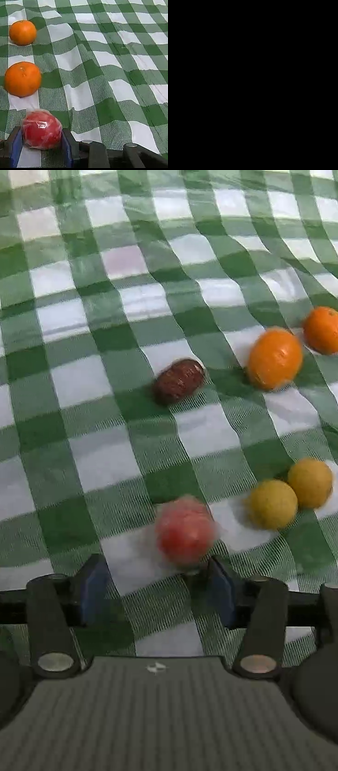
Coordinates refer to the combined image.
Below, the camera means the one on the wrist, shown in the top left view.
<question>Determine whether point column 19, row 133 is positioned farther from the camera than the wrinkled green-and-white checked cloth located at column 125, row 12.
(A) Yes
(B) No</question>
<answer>B</answer>
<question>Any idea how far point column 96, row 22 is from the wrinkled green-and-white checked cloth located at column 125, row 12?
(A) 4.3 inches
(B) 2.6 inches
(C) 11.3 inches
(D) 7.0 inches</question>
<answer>B</answer>
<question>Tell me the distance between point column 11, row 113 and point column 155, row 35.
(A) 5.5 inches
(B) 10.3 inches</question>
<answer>B</answer>
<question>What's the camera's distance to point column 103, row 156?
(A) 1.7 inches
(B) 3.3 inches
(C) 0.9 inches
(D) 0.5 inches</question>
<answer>B</answer>
